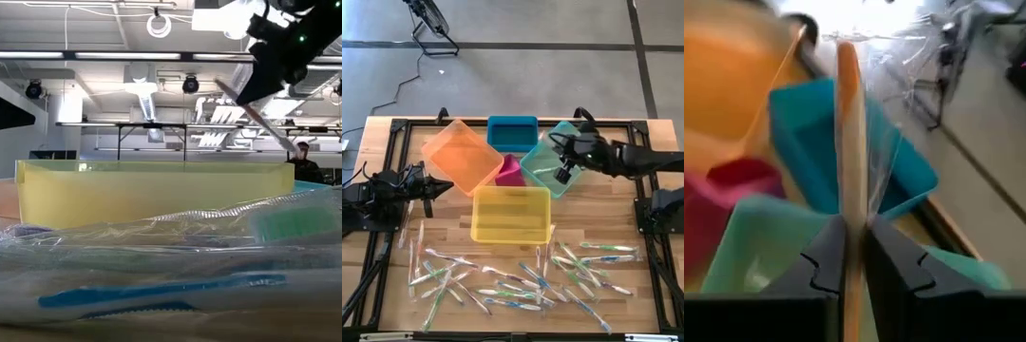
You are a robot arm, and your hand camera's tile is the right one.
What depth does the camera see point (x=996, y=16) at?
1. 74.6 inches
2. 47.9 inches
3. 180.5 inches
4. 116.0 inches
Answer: 4
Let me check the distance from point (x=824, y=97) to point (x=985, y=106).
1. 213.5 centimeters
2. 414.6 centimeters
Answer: 1
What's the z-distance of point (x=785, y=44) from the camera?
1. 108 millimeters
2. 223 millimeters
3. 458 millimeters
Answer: 3
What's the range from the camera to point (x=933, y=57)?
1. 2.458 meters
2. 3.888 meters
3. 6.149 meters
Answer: 1
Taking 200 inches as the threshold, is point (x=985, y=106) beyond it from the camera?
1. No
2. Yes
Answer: 1
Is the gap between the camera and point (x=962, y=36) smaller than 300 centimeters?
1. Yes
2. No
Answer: 1
